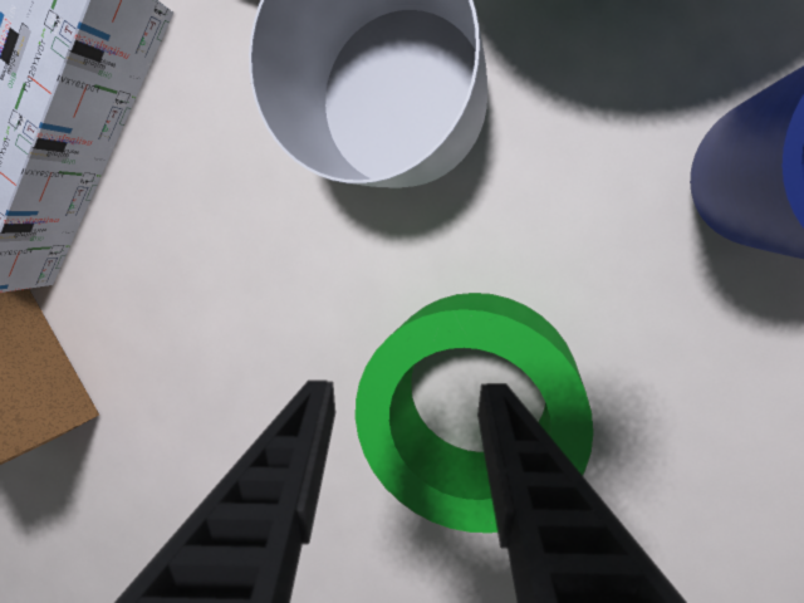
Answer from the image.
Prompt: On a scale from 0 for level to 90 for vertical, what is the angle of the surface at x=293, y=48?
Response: 89 degrees.

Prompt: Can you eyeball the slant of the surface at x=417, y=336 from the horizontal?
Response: 0 degrees.

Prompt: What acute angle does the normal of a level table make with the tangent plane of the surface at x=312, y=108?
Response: 3 degrees.

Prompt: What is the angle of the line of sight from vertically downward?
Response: 18 degrees.

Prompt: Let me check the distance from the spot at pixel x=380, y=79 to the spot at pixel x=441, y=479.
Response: 208 mm.

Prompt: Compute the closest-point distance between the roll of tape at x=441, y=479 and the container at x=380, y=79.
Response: 60 mm.

